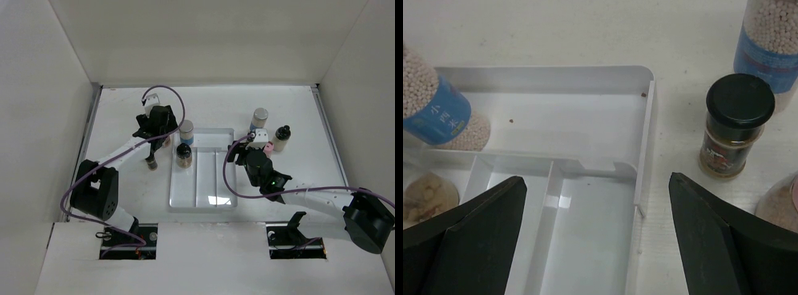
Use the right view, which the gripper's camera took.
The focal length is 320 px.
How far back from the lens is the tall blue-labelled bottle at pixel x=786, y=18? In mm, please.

It's roughly 195mm from the lens.

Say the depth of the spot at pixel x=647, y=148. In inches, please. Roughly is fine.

I'd estimate 11in.

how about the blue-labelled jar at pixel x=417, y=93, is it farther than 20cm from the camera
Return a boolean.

true

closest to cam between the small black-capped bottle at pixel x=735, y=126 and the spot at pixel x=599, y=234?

The closer one is the small black-capped bottle at pixel x=735, y=126.

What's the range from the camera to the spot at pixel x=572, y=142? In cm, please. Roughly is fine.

Estimated at 33cm.

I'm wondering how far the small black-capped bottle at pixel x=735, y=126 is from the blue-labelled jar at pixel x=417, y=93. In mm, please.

Just about 243mm.

